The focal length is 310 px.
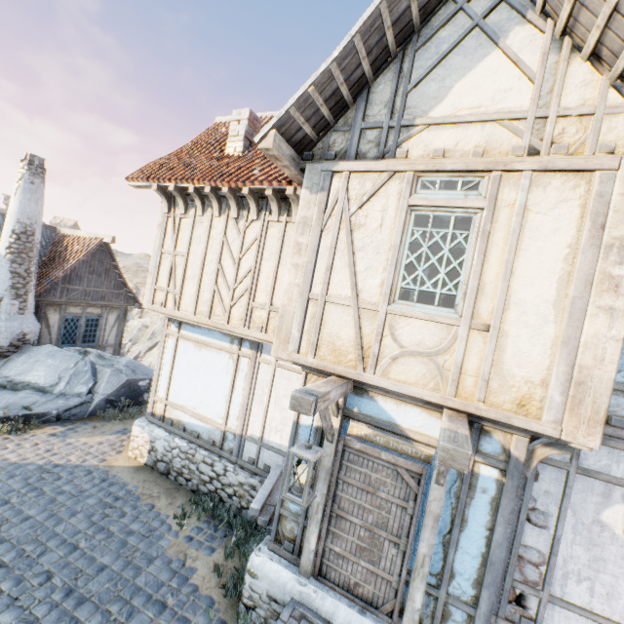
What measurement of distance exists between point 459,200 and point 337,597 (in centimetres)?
554

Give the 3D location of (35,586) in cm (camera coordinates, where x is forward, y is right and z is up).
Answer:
(466, -413, -410)

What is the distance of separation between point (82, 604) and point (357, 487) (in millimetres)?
4367

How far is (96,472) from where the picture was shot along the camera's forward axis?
743 cm

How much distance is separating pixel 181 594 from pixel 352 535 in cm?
302

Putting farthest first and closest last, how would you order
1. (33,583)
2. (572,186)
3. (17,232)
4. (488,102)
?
(17,232) > (33,583) > (488,102) > (572,186)

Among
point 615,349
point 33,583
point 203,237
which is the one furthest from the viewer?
point 203,237

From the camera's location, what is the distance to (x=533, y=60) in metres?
3.81

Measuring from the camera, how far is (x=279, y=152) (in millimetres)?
4492

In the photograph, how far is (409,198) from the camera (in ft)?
13.4

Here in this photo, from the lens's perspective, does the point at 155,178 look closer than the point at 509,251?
No

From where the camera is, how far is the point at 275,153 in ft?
14.7

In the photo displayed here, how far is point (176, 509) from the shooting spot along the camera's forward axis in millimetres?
6738

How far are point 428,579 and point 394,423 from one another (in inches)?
76.6

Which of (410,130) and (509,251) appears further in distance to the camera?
(410,130)

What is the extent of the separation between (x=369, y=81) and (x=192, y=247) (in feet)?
16.0

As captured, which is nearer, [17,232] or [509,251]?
[509,251]

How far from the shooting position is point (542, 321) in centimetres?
346

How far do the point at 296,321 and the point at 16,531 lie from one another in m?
6.27

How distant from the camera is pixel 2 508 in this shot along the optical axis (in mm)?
5914

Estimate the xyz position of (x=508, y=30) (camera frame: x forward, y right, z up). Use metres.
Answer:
(3.94, 2.48, 3.55)

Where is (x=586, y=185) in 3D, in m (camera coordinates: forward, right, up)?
(3.37, 2.96, 1.36)

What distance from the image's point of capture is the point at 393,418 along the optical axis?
426cm
